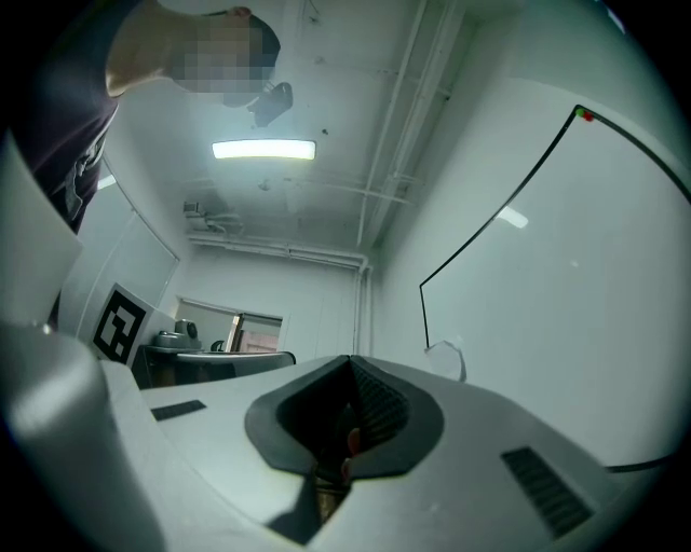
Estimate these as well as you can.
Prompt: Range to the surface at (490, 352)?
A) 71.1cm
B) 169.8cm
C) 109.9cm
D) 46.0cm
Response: D

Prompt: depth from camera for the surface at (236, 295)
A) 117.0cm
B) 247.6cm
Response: B

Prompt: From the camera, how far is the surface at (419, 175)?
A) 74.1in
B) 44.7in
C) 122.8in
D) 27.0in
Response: A

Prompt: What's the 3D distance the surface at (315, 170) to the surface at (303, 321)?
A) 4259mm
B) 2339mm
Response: B

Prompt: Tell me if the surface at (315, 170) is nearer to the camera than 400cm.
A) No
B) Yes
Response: B

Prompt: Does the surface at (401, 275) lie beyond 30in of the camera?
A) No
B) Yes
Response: B

